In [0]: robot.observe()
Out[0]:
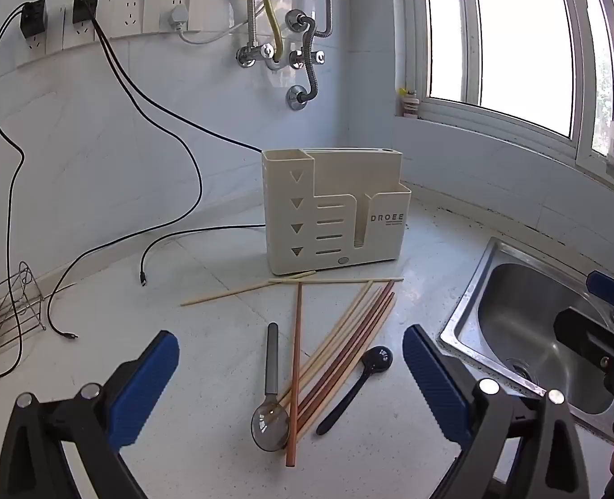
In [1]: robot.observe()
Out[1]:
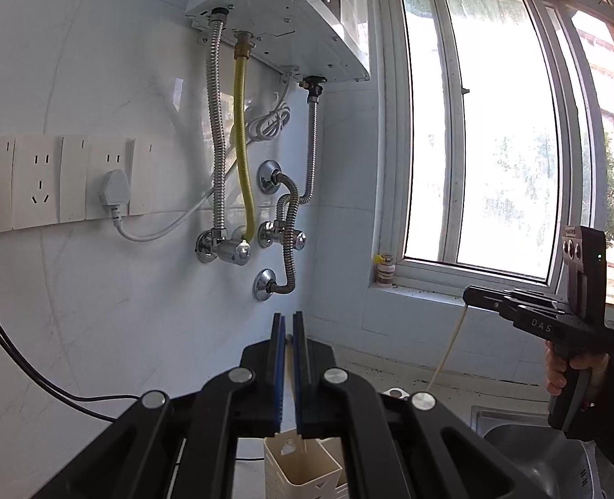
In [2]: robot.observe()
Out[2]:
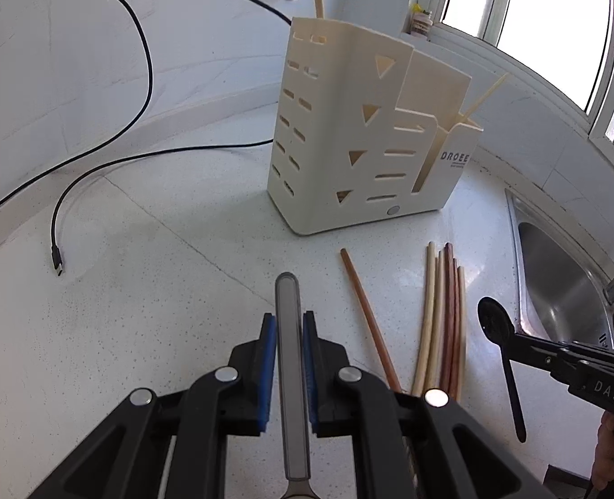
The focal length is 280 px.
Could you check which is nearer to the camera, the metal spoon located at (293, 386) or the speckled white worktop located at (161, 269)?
Closer: the metal spoon

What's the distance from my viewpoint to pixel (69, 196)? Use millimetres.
221 mm from the camera.

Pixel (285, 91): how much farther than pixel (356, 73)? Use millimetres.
Close to 49 mm.

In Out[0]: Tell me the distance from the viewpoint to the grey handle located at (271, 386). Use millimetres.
Around 238 mm.

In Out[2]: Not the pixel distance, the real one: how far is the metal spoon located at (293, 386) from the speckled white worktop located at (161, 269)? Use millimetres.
Looks like 149 mm.

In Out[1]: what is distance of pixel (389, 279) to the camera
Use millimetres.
I'd say 677 mm.

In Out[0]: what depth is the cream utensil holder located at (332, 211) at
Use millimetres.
The camera is 372 mm from the cream utensil holder located at (332, 211).

